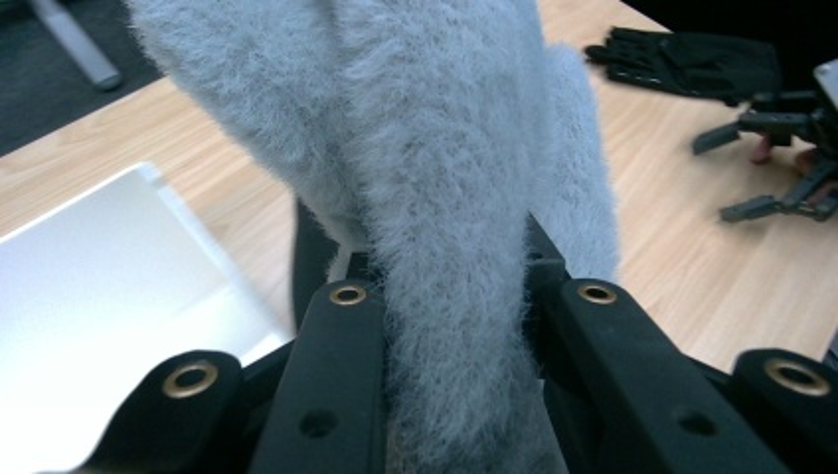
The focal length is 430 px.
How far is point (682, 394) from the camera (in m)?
0.05
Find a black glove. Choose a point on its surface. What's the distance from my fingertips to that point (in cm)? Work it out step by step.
Where the fingertips would meet: pixel (457, 244), depth ≈ 11.2 cm
Black glove: pixel (696, 64), depth ≈ 48.7 cm
Ahead = object depth - fingertip depth = 48.7 - 11.2 = 37.5 cm
Right of the fingertips ≈ 30.8 cm
Down from the fingertips ≈ -20.1 cm
Total distance = sqrt(ahead^2 + right^2 + down^2) = sqrt(37.5^2 + 30.8^2 + (-20.1)^2) = 52.5 cm
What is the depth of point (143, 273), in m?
0.25
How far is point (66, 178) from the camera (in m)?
0.36
